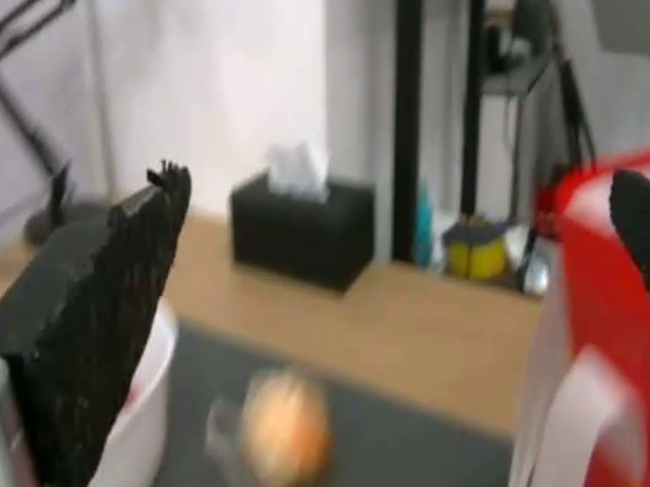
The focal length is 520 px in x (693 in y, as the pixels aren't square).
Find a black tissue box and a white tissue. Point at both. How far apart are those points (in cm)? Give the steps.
Black tissue box: at (319, 242), depth: about 75.8 cm
White tissue: at (298, 168), depth: about 80.2 cm
Difference in the image plane: about 9.0 cm
Depth difference = 80.2 - 75.8 = 4.4 cm
Total distance = sqrt(difference in the image plane^2 + depth difference^2) = sqrt(9.0^2 + 4.4^2) = 10.0 cm
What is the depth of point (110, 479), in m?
0.41
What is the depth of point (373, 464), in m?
0.50
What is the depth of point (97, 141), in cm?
106.3
